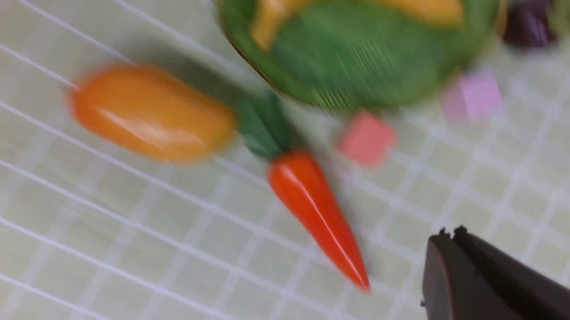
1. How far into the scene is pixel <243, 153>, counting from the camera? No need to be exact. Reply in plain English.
From where the picture was taken, pixel <243, 153> is about 341 millimetres away.
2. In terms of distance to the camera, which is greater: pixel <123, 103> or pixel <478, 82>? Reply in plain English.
Seen from the camera, of pixel <123, 103> and pixel <478, 82> the further one is pixel <478, 82>.
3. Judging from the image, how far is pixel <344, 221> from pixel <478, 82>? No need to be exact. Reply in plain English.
A string stretched from pixel <344, 221> to pixel <478, 82> would measure 161 millimetres.
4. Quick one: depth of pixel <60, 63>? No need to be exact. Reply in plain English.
In camera coordinates, pixel <60, 63> has a depth of 321 millimetres.
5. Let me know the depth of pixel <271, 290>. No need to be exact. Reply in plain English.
The range from the camera to pixel <271, 290> is 342 millimetres.
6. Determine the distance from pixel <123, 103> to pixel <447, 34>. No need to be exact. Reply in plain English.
Taking depth into account, pixel <123, 103> and pixel <447, 34> are 246 millimetres apart.
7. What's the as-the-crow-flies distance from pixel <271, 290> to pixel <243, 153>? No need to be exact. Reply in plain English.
Pixel <271, 290> and pixel <243, 153> are 119 millimetres apart.
